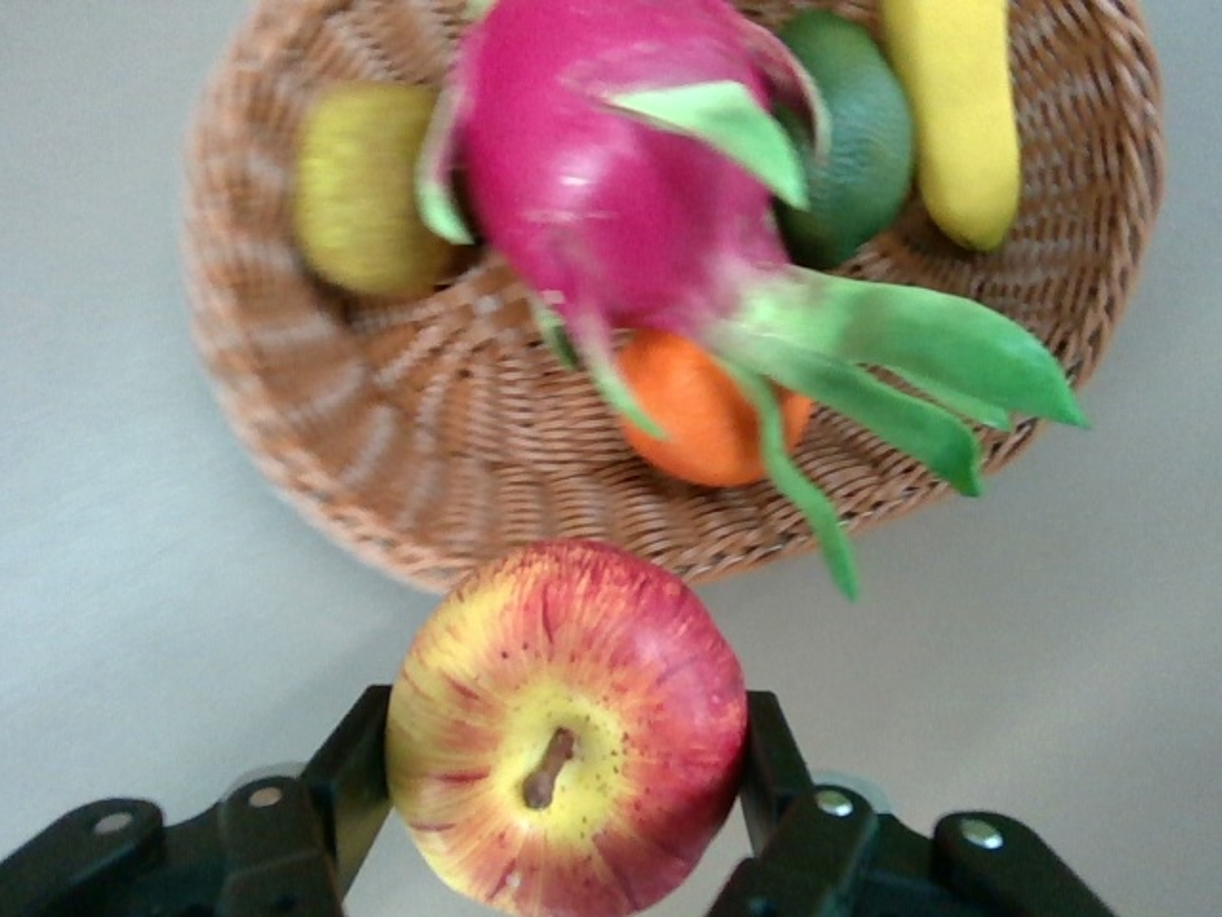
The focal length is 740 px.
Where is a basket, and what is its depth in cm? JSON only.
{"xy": [422, 428], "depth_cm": 28.8}
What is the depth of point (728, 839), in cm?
34.3
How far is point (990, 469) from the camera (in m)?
0.280
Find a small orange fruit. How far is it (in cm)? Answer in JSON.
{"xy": [680, 386], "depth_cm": 23.7}
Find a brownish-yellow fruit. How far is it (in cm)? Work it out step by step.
Location: (363, 237)
Edge pixels: (374, 83), (374, 293)
Span in pixels = 293 - 83 = 210 px
True span ≈ 6.4 cm
Distance = focal length × true span / span in pixels = 740 × 6.4 / 210 = 22.6 cm
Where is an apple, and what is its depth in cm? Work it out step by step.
Location: (566, 726)
Edge pixels: (388, 727), (745, 727)
Span in pixels = 745 - 388 = 357 px
True span ≈ 6.4 cm
Distance = focal length × true span / span in pixels = 740 × 6.4 / 357 = 13.3 cm
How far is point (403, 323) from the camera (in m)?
0.283
